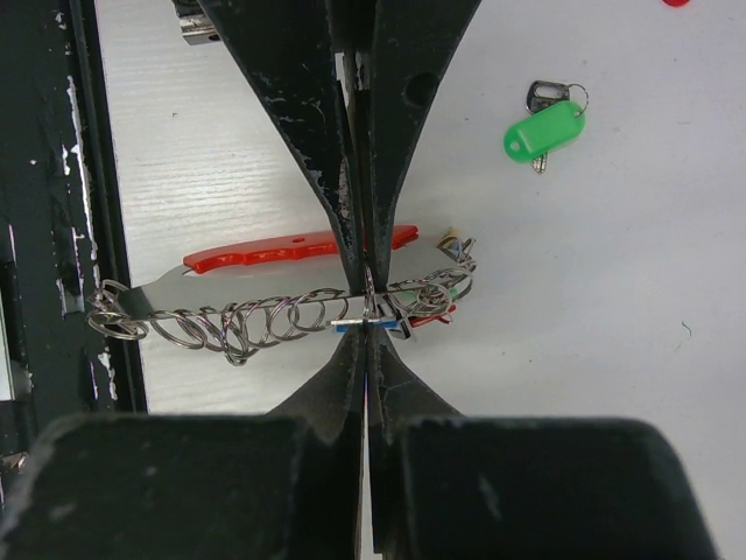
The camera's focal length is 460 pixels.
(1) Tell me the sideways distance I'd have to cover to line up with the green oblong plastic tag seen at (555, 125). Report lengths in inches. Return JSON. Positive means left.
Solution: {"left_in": -4}
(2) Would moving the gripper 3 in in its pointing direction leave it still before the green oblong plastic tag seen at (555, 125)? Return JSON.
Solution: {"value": true}
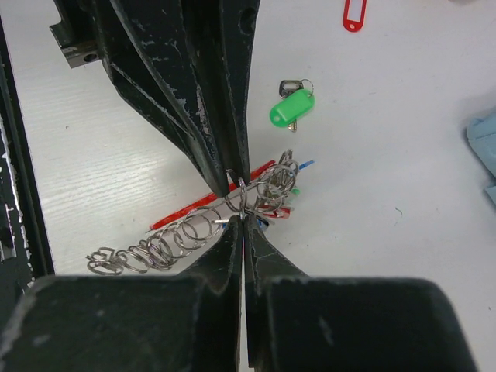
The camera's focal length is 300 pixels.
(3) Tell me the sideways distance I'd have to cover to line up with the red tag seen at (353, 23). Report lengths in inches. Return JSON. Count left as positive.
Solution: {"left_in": -5}
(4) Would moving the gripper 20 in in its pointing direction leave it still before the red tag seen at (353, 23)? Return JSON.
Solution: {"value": false}
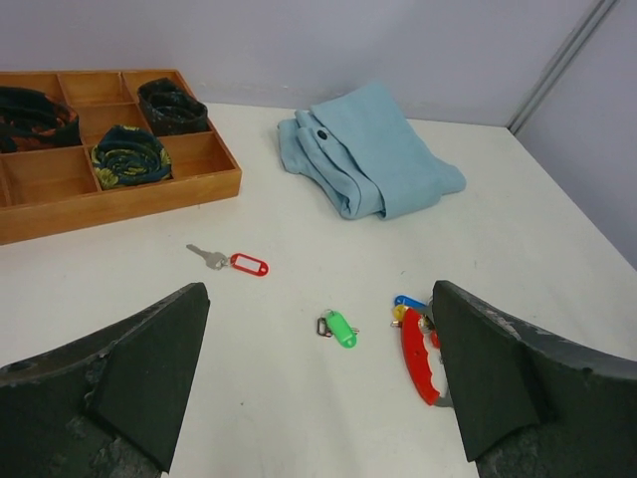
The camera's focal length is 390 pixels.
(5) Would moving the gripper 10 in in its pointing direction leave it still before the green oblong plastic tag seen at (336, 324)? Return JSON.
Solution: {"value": false}
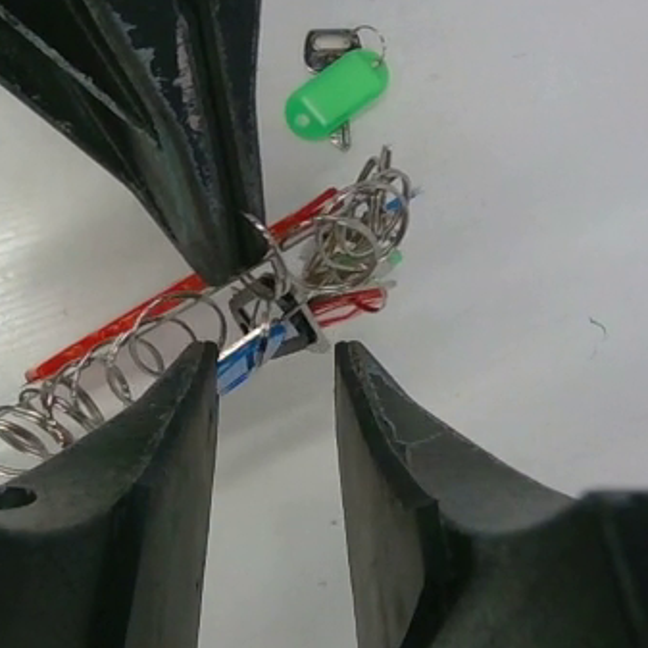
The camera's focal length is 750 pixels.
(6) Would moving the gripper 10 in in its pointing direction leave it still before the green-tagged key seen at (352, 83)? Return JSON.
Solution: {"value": false}
